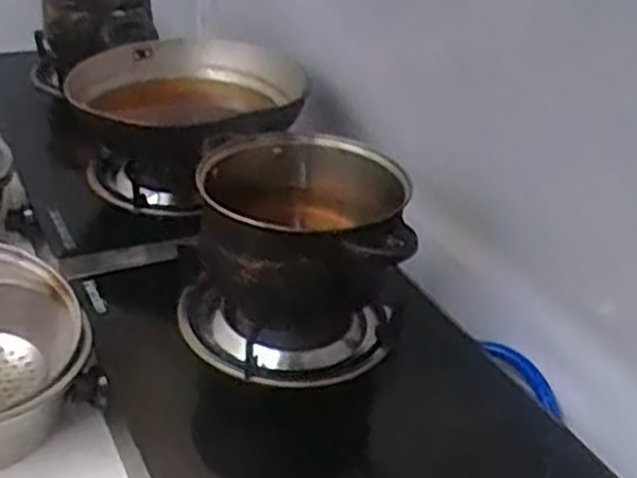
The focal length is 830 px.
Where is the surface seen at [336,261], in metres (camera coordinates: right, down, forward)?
(0.016, 0.021, 0.755)

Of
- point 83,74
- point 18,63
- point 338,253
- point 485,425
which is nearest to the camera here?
point 338,253

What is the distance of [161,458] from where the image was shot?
89.5 centimetres

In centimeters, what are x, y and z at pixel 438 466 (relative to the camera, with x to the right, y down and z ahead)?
(14.4, 27.1, 99.0)

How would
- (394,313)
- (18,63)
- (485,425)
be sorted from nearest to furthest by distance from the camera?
(394,313)
(485,425)
(18,63)

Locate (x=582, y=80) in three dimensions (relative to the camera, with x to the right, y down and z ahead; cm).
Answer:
(39.5, -23.8, 124.3)

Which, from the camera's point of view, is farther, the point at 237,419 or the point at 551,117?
the point at 551,117

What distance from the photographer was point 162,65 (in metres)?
1.210

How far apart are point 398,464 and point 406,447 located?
0.024 meters

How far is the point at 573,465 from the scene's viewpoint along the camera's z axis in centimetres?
100.2

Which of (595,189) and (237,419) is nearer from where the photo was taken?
(237,419)

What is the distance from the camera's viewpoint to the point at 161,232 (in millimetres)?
1032

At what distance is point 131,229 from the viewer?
3.519ft

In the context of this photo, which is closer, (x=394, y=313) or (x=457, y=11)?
(x=394, y=313)

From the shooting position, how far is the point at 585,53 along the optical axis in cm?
121.5

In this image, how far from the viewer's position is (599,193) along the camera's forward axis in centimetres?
133.3

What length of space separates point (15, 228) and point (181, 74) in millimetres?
326

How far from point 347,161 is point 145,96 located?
397mm

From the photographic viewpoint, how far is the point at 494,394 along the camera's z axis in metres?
0.971

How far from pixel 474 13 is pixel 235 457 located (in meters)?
0.718

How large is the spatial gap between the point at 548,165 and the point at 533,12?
25.3 cm

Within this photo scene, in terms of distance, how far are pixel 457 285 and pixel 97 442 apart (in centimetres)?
66.2

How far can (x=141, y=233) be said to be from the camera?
3.478ft
